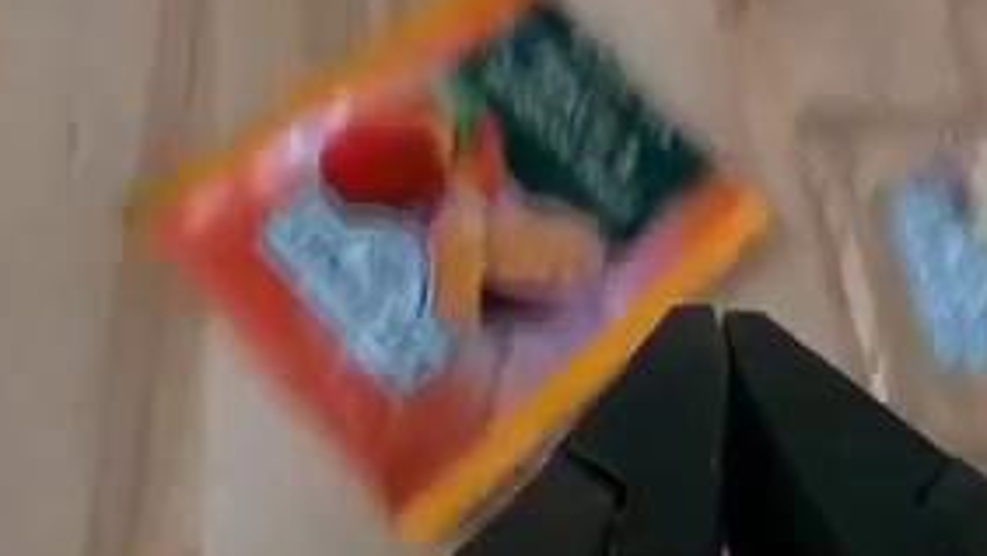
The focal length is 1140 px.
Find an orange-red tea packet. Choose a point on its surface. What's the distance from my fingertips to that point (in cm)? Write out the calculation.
Where the fingertips would meet: pixel (739, 372), depth ~ 11.0 cm
Orange-red tea packet: pixel (453, 232), depth ~ 17.0 cm
Ahead = object depth - fingertip depth = 17.0 - 11.0 = 6.0 cm
Right of the fingertips ~ -3.7 cm
Down from the fingertips ~ -1.0 cm
Straight-line distance = sqrt(ahead**2 + right**2 + down**2) = sqrt(6.0**2 + (-3.7)**2 + (-1.0)**2) = 7.1 cm
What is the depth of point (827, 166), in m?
0.195
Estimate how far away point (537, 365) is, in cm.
16.5
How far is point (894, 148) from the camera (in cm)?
19.9
